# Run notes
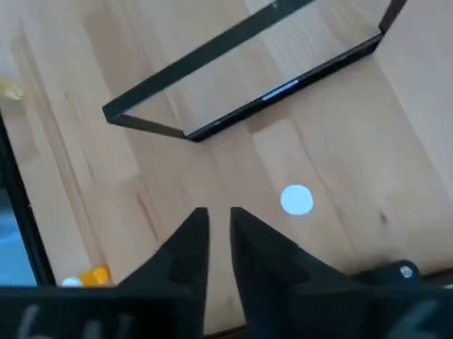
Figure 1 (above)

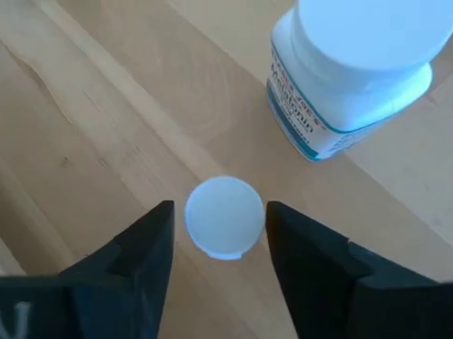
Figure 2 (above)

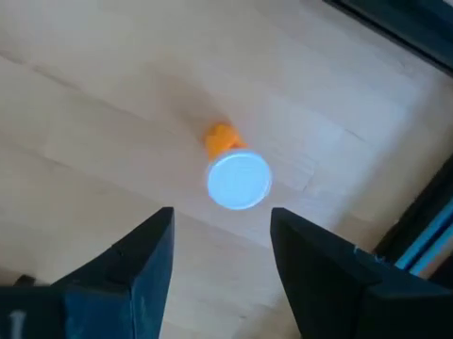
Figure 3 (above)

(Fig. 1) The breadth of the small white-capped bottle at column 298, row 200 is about 0.032 m.
